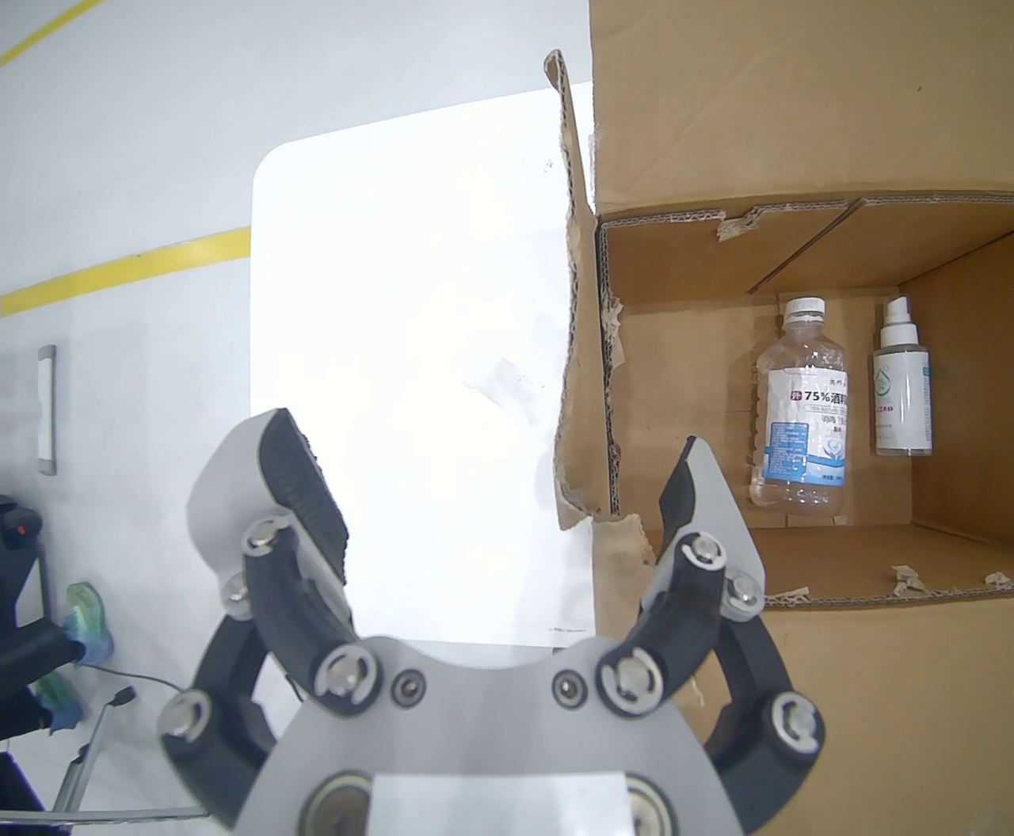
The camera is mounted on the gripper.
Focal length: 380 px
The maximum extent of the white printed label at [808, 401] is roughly 9.1 cm.
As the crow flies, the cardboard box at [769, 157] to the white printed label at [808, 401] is 18.6 cm.
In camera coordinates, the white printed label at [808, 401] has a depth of 29.1 cm.
